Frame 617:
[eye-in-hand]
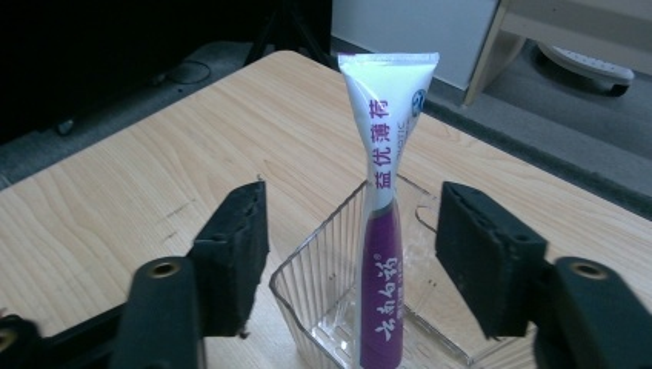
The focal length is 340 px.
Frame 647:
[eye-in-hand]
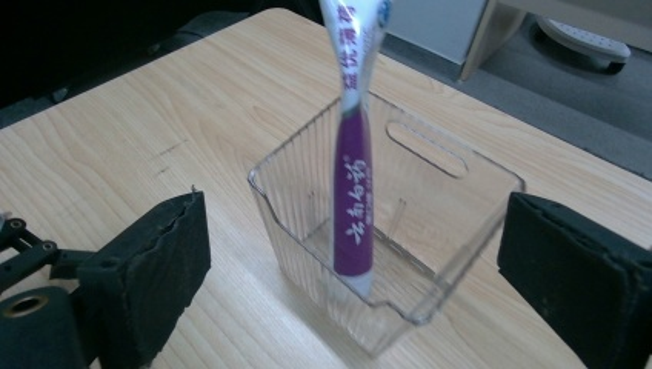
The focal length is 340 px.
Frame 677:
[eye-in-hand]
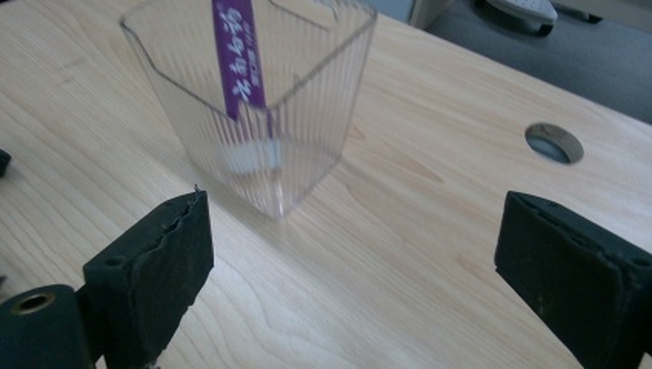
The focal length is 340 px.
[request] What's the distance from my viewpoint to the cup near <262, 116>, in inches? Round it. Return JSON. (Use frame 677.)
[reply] {"value_in": 6}
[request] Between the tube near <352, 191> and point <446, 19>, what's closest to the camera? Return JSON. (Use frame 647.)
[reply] {"value": "tube near <352, 191>"}
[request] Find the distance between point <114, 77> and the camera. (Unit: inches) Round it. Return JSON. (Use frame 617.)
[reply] {"value_in": 52}
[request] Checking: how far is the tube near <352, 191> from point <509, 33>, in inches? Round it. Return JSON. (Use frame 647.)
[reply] {"value_in": 68}
